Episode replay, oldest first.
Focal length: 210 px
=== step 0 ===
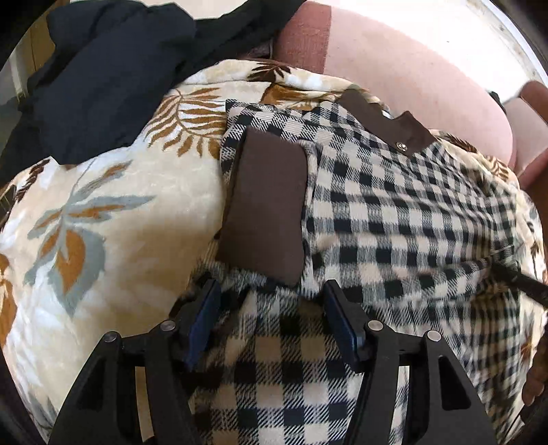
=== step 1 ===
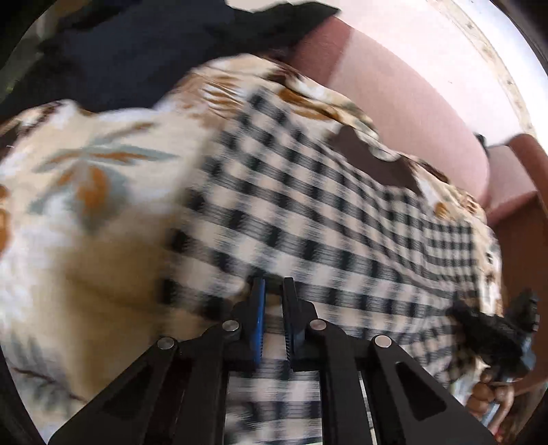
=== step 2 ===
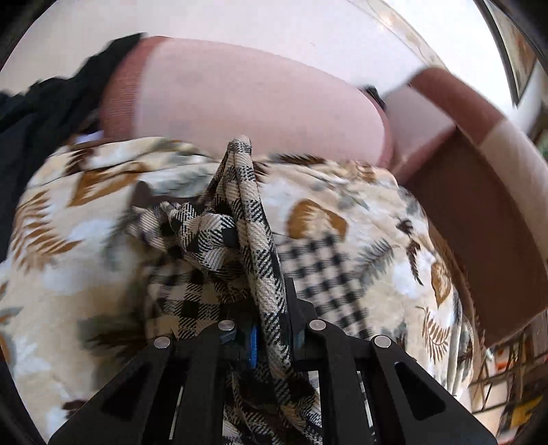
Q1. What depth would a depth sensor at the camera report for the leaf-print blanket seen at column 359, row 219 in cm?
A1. Somewhere near 43.4cm.

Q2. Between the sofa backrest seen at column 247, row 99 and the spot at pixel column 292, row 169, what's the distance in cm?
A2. It comes to 18.2cm.

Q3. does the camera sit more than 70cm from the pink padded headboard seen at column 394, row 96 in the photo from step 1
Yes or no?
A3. No.

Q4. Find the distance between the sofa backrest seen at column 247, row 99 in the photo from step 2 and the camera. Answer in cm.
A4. Roughly 36.4cm from the viewpoint.

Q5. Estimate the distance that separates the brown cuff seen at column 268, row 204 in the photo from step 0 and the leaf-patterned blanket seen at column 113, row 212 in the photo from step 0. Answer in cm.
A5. Close to 11.7cm.

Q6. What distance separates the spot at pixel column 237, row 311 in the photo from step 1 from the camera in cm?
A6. The depth is 9.0cm.

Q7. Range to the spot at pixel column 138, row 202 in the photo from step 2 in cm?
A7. The spot at pixel column 138, row 202 in the photo from step 2 sits about 25.8cm away.

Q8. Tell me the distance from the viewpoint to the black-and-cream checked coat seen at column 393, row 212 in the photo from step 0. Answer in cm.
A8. Roughly 15.2cm.

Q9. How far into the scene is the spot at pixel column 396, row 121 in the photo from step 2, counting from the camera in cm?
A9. 60.9cm, roughly.

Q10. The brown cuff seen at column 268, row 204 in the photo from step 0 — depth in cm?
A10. The depth is 12.6cm.

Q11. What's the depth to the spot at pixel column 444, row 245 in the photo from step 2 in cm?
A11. That's 53.2cm.

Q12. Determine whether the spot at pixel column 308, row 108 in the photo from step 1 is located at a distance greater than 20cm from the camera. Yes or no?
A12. Yes.

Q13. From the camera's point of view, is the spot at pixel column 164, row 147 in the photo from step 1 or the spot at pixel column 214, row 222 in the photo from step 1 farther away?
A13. My answer is the spot at pixel column 164, row 147 in the photo from step 1.

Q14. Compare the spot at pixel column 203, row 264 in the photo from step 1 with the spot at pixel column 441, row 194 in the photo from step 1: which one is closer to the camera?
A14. The spot at pixel column 203, row 264 in the photo from step 1 is in front.

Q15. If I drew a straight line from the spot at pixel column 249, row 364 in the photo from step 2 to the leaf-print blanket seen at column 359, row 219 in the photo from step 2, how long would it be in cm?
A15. Around 42.7cm.

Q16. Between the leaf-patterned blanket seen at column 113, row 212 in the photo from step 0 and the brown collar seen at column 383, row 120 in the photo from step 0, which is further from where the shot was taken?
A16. Looks like the brown collar.

